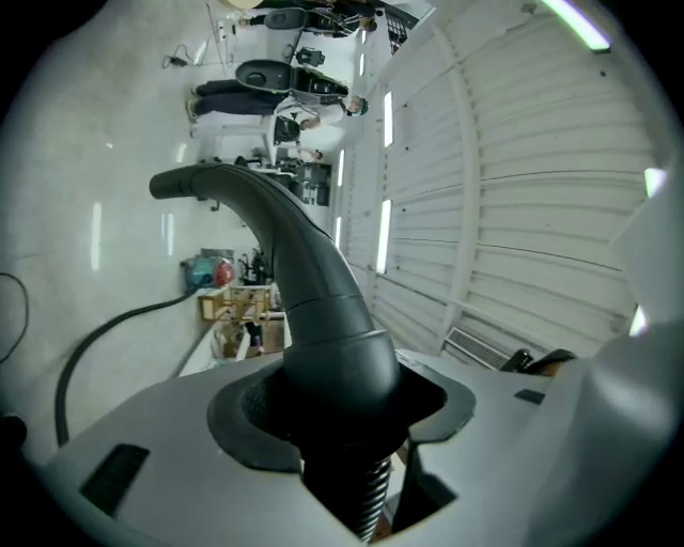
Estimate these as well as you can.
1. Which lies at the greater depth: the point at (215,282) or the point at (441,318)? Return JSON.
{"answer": "point at (441,318)"}
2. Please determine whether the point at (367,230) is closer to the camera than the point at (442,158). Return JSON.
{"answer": false}
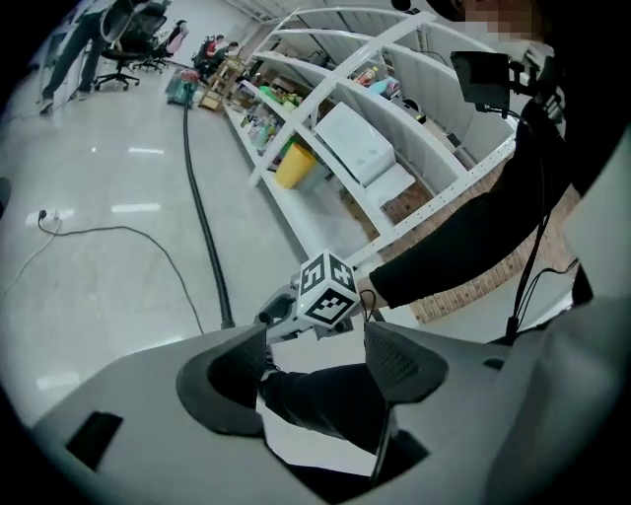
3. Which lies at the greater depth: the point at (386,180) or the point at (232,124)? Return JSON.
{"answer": "point at (232,124)"}
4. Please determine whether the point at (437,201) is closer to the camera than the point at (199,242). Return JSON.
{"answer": true}
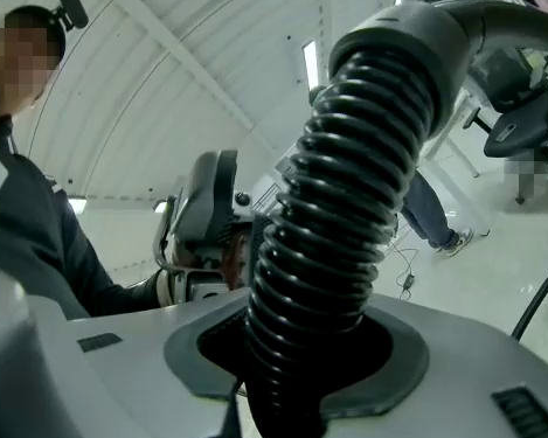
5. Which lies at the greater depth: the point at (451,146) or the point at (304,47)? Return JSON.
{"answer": "point at (304,47)"}
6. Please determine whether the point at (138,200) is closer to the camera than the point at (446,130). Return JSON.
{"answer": false}
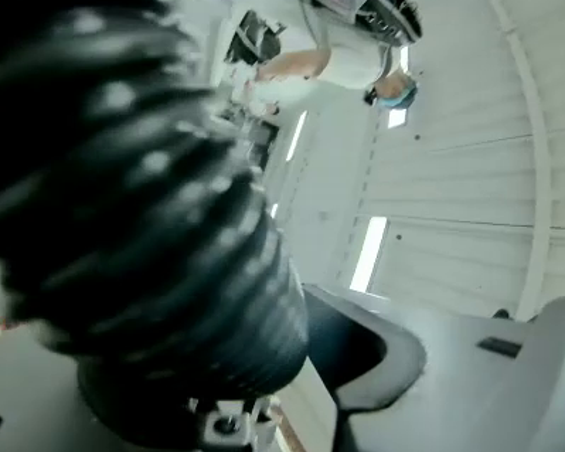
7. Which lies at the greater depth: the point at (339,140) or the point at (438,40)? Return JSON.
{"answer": "point at (339,140)"}
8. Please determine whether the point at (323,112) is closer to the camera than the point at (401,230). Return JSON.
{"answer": false}
